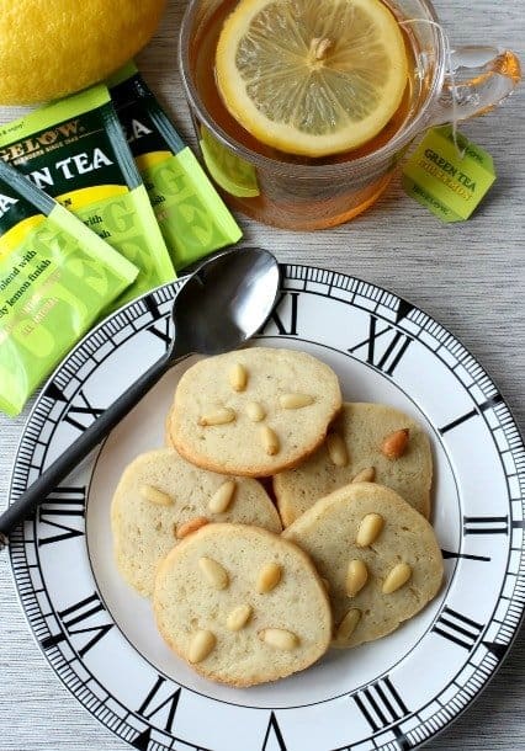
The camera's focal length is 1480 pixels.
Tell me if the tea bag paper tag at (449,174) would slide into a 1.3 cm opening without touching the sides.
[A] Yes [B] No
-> B
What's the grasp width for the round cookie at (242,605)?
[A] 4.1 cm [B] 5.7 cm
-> B
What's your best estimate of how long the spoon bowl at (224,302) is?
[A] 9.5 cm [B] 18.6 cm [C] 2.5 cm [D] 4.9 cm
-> D
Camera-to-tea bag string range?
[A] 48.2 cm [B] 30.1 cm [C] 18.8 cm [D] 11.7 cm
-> A
